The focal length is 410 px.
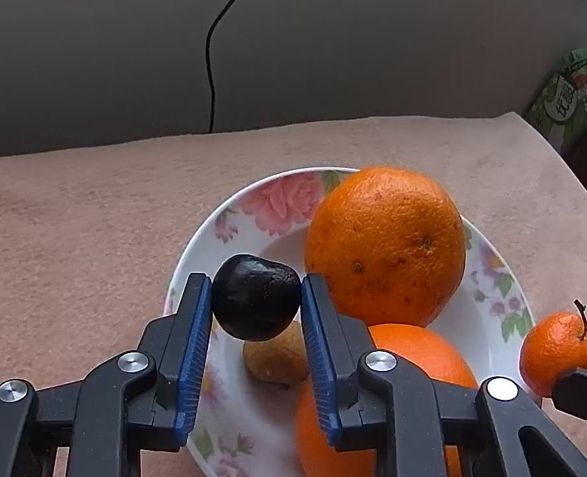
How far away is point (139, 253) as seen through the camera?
182 mm

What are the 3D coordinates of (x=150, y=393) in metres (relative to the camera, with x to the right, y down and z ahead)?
(-0.028, 0.033, 0.076)

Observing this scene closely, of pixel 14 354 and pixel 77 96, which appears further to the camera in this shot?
pixel 77 96

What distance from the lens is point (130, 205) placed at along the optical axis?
0.195 meters

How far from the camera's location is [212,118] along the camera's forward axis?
1.306ft

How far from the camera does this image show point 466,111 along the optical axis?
2.020 ft

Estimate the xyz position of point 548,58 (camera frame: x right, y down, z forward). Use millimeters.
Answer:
(490, -312, 593)

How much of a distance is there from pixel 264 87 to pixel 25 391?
38.1 centimetres

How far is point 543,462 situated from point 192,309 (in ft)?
0.293

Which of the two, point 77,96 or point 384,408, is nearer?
point 384,408

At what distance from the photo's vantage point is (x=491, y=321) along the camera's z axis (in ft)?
0.631

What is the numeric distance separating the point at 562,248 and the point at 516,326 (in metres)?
0.148

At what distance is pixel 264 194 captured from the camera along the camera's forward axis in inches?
7.28

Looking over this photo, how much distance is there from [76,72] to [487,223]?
13.85 inches

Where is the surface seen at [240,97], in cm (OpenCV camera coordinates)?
(-5.3, -14.4, 39.2)

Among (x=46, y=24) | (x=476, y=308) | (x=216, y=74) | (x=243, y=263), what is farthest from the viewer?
(x=216, y=74)

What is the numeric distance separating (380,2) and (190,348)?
406 millimetres

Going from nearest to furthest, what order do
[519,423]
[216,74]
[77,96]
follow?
[519,423], [77,96], [216,74]

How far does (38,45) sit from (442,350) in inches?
13.39

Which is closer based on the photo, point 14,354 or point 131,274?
point 14,354

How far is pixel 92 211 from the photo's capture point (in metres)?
0.186

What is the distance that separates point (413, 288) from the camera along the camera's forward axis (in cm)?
15.2

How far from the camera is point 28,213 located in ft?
0.563
